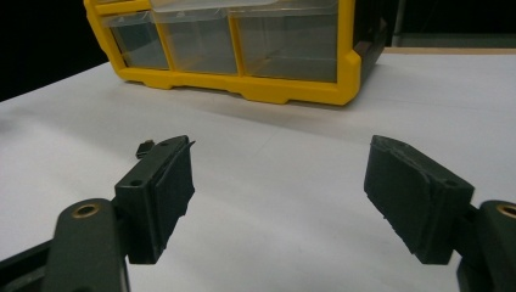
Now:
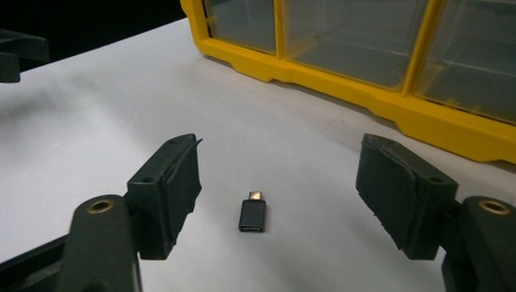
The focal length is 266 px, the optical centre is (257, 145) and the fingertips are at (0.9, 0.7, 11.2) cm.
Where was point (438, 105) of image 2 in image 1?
[260, 77]
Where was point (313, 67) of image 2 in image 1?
[193, 72]
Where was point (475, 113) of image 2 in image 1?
[281, 78]
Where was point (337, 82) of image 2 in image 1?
[206, 77]
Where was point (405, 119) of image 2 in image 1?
[245, 90]
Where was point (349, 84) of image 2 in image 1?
[213, 77]
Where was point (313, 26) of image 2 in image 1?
[197, 51]
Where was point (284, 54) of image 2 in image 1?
[174, 67]
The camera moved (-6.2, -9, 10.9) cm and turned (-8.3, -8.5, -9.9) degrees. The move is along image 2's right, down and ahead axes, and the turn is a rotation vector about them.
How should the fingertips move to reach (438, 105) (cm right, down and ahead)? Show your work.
Match in image 1: (260, 77)
Lens distortion: small
Without the rotation = (260, 77) rotated by (8.3, 8.5, 9.9) degrees = (317, 38)
Shift in x = 317 - 438 = -121 px
Pixels from centre = 317 - 257 = 60 px
Depth = (focal length · move right - pixels from centre · move ahead) / shift = (266 · (-6.2) - 60 · 10.9) / (-121) = (-1649.2 - 654) / (-121) = -2303.2 / (-121) = 19.0 cm
Right of the camera ≈ 13.1 cm
Down from the camera ≈ -2.9 cm
From the fingertips = (right, down, depth) - fingertips = (13.1, -2.9, 19.0) - (0.9, 0.7, 11.2) = (12.2, -3.6, 7.8) cm
Would closing now pinch that exact spot? no
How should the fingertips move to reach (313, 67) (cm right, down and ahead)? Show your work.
Match in image 1: (193, 72)
Lens distortion: small
Without the rotation = (193, 72) rotated by (8.3, 8.5, 9.9) degrees = (248, 24)
Shift in x = 248 - 313 = -65 px
Pixels from centre = 248 - 257 = -9 px
Depth = (focal length · move right - pixels from centre · move ahead) / shift = (266 · (-6.2) - (-9) · 10.9) / (-65) = (-1649.2 - (-98.1)) / (-65) = -1551.1 / (-65) = 23.9 cm
Right of the camera = (x - centre x) · depth / focal length = (313 - 257) · 23.9 / 266 = 5.0 cm
Down from the camera = (y - centre y) · depth / focal length = (67 - 145) · 23.9 / 266 = -7.0 cm
From the fingertips = (right, down, depth) - fingertips = (5.0, -7.0, 23.9) - (0.9, 0.7, 11.2) = (4.1, -7.7, 12.7) cm
Would closing now pinch that exact spot? no
